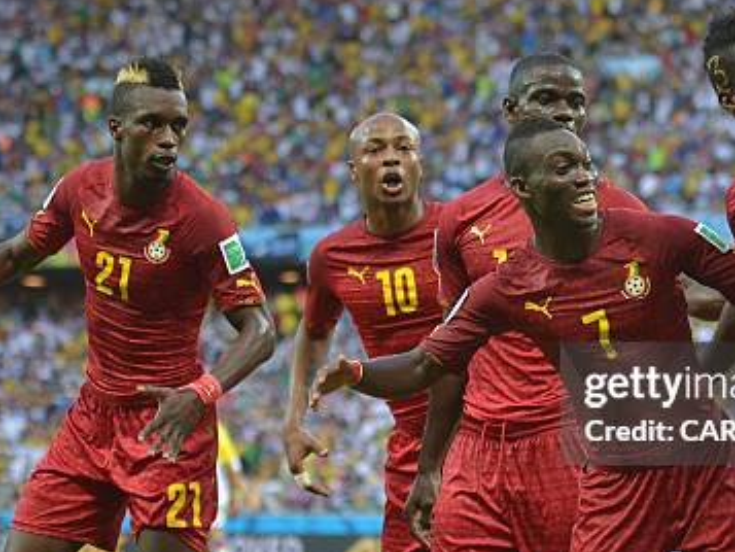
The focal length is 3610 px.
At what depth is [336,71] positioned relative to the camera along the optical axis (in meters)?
64.8

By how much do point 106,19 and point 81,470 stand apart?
52739 millimetres

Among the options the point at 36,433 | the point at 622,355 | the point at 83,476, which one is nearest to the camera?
the point at 622,355

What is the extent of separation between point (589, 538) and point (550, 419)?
1.53m

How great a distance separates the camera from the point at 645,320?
44.4ft

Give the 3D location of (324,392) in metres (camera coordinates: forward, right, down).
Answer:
(13.43, -0.16, 0.43)

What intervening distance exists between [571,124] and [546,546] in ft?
6.29

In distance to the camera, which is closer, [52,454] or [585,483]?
[585,483]

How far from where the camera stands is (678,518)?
13177mm

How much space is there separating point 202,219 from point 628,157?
41.8m

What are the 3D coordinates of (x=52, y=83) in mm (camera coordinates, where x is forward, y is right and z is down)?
(67287, -5863, -3584)

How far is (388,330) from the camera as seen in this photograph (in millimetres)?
17985

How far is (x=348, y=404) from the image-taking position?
2247 inches

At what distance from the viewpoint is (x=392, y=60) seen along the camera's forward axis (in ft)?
211

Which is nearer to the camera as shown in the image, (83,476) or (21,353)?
(83,476)

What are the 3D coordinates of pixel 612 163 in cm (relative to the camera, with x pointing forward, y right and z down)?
(5797, 394, -181)

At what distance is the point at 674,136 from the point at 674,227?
44.5 metres

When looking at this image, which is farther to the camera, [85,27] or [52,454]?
[85,27]

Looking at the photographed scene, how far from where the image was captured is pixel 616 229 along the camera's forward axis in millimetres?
13679

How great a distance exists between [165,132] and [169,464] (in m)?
1.51

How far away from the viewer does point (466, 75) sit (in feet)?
207

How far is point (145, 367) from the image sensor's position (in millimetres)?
16759

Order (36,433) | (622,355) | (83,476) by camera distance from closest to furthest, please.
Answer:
(622,355) → (83,476) → (36,433)
